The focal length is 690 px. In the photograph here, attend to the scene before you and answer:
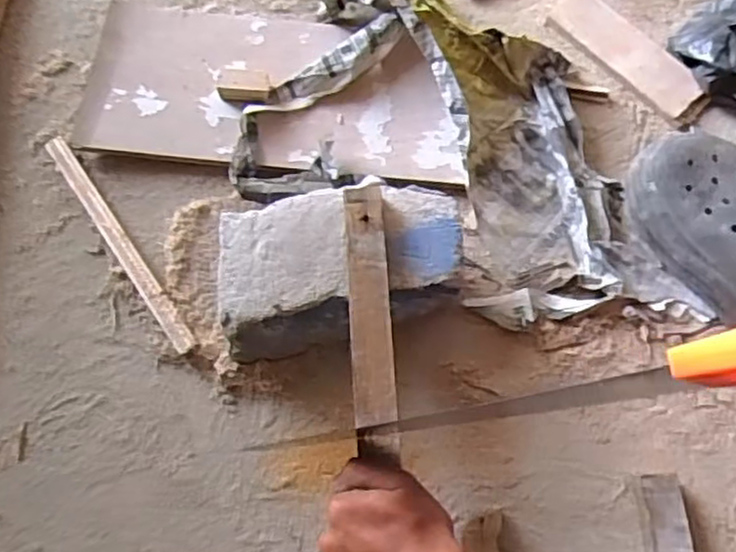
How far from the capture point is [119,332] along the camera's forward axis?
622 mm

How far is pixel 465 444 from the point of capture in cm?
58.2

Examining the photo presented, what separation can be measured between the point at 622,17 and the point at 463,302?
14.61 inches

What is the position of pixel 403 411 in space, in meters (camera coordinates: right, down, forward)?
(0.030, 0.114, 0.585)

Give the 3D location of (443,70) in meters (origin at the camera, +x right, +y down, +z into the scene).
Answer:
(0.071, -0.192, 0.646)

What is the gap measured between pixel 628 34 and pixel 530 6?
4.26 inches

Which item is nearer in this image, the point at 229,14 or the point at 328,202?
the point at 328,202

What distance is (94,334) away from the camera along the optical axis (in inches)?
24.48

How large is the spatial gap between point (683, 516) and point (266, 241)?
397 millimetres

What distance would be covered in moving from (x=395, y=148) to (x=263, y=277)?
203mm

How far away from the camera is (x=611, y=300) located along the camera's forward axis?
24.05 inches

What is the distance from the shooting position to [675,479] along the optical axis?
548 mm

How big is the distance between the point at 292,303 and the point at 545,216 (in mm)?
260

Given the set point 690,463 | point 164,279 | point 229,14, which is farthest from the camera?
point 229,14

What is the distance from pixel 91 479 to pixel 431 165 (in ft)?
1.354

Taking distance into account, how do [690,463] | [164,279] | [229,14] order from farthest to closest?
[229,14], [164,279], [690,463]

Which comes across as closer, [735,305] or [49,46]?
[735,305]

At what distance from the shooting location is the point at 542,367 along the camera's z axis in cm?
60.2

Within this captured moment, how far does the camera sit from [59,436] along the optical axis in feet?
1.945

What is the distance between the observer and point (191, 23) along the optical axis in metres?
0.722

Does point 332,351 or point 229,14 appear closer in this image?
point 332,351

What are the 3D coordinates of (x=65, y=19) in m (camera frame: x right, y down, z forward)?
(-0.329, -0.280, 0.753)

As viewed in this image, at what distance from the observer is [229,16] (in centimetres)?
72.5
